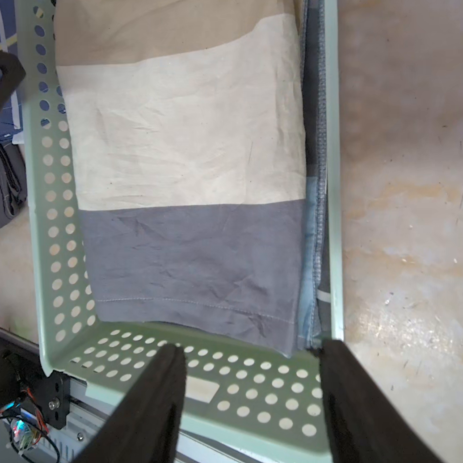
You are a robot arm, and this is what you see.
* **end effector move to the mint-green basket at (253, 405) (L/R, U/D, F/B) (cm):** right by 0.4, down by 11.9, forward by 6.0
